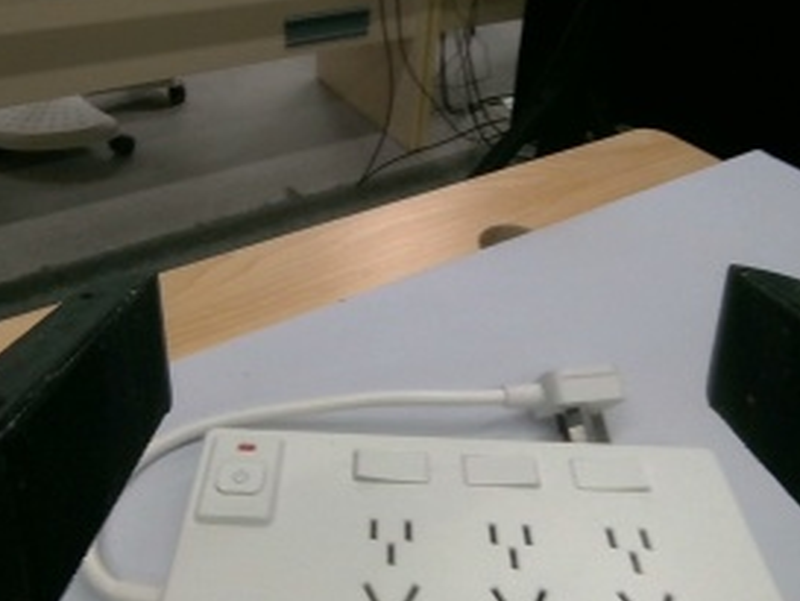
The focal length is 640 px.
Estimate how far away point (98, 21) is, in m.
1.214
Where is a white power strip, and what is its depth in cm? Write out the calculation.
Position in the image: (344, 523)
Edges: (186, 520), (742, 520)
Size in the image = 742 − 186 = 556 px
Physical size ≈ 20.9 cm
Distance = focal length × physical size / size in the image = 640 × 20.9 / 556 = 24.1 cm
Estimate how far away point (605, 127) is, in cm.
142.8
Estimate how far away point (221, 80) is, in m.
2.142
